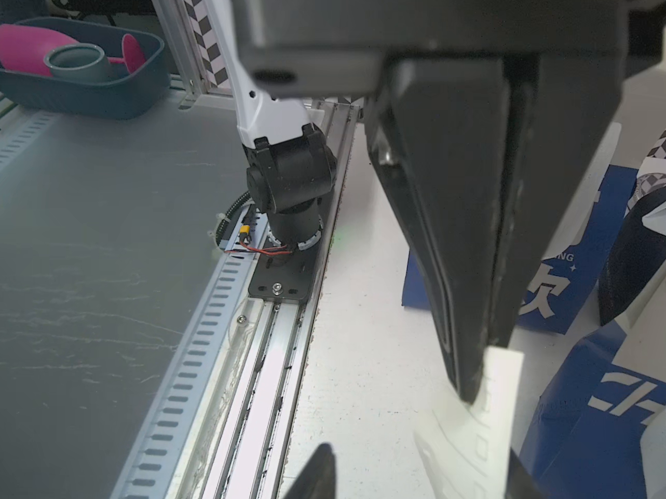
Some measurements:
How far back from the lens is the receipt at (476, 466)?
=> 0.080m
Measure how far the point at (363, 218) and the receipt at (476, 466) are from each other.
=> 0.434m
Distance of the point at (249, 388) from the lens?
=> 0.369m
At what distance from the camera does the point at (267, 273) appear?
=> 0.436m
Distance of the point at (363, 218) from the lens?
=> 0.504m
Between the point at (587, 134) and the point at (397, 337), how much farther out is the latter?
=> 0.326m
